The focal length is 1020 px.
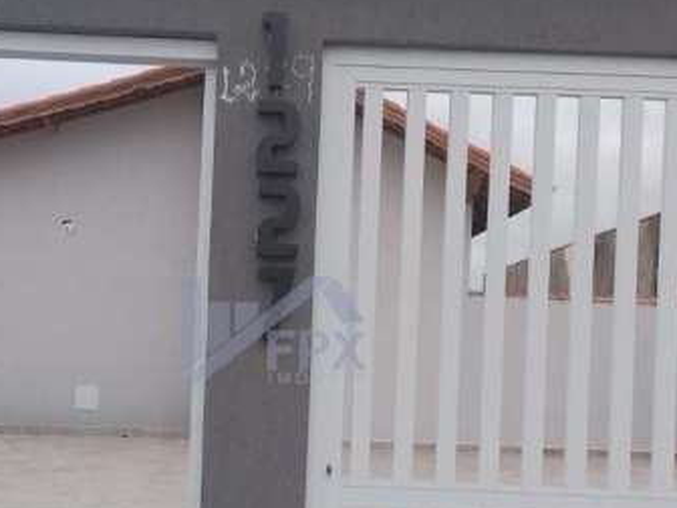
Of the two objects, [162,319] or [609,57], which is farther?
[162,319]

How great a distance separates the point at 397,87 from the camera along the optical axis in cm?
371

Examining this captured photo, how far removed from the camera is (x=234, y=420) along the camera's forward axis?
139 inches

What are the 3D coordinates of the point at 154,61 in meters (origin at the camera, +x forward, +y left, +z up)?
(3.68, 0.66, 0.68)

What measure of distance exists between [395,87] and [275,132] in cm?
48

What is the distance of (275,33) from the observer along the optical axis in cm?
354

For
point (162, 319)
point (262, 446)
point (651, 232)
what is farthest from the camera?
point (651, 232)

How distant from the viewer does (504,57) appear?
12.1 feet

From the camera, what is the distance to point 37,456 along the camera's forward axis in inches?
492

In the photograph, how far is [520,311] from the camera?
49.3 ft

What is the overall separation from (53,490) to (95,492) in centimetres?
45

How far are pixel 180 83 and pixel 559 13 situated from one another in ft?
38.6

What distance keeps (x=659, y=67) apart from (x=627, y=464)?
4.56ft

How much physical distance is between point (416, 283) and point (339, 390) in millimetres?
457

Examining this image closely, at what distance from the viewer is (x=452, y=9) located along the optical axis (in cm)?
364

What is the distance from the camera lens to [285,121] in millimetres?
3536

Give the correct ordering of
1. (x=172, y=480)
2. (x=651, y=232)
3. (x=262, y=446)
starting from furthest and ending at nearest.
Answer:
(x=651, y=232)
(x=172, y=480)
(x=262, y=446)

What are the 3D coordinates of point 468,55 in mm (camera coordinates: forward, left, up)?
(3681, -449, 687)

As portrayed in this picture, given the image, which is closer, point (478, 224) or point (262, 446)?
point (262, 446)

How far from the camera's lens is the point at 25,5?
356 cm

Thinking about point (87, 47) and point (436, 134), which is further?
point (436, 134)

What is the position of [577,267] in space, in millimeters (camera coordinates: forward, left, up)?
(3754, -856, -52)

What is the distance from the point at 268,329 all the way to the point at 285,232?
336 millimetres
